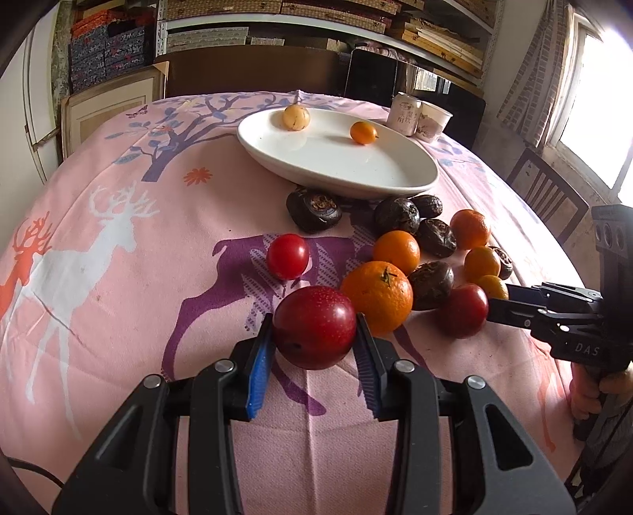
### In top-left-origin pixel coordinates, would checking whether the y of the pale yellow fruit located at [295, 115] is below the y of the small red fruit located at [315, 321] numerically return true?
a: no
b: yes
b

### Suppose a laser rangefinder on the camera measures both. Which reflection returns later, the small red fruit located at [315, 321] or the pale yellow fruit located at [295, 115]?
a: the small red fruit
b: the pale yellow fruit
b

